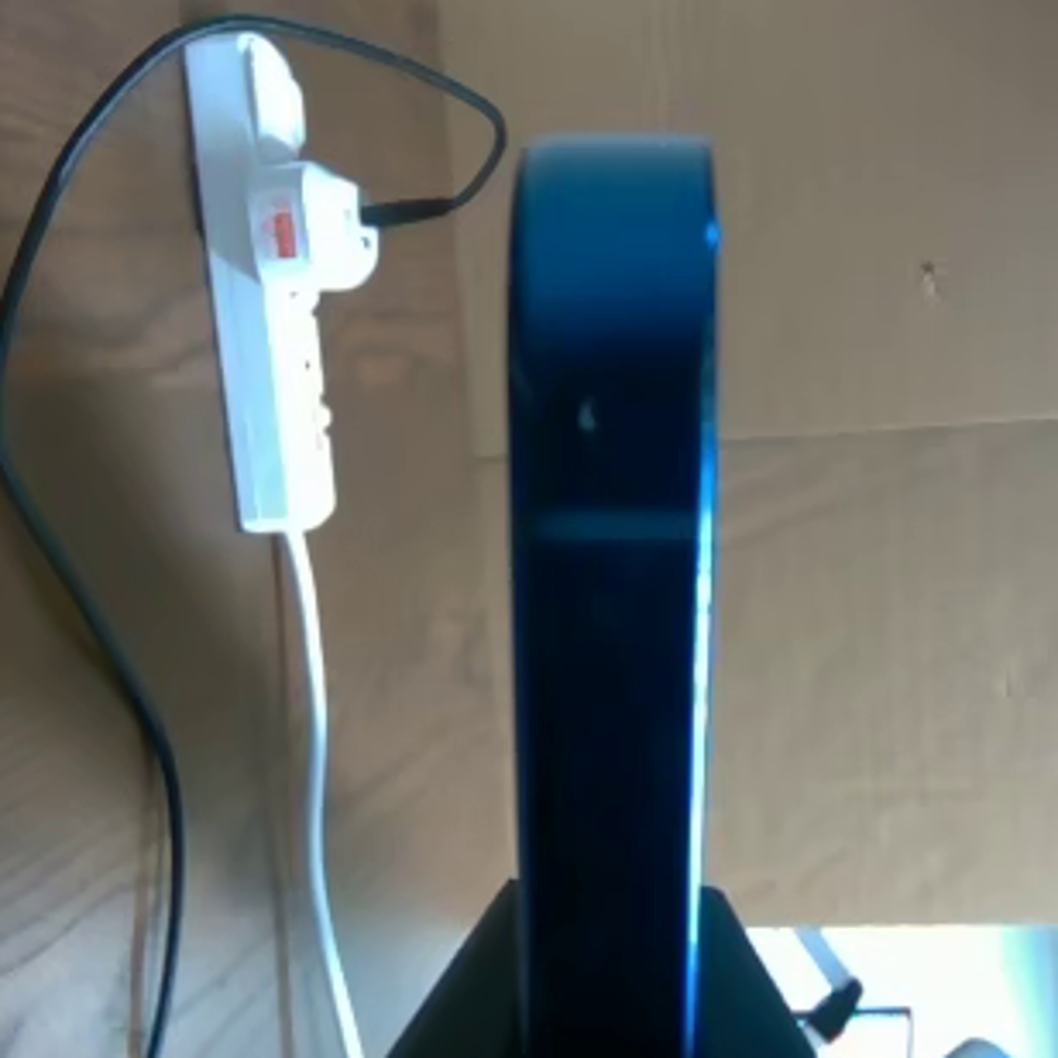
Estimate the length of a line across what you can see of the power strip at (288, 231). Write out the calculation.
Real size ≈ 20.5 cm
Edge pixels: (266, 40), (323, 521)
Size in the image = sqrt((323 - 266)^2 + (521 - 40)^2) = 484 px
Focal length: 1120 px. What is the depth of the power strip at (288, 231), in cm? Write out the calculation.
Distance = focal length * real size / size in the image = 1120 * 20.5 / 484 = 47.4 cm
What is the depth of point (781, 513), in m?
0.896
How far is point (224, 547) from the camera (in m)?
0.464
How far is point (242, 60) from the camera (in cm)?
45.1
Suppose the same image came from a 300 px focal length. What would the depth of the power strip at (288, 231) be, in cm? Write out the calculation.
Distance = focal length * real size / size in the image = 300 * 20.5 / 484 = 12.7 cm
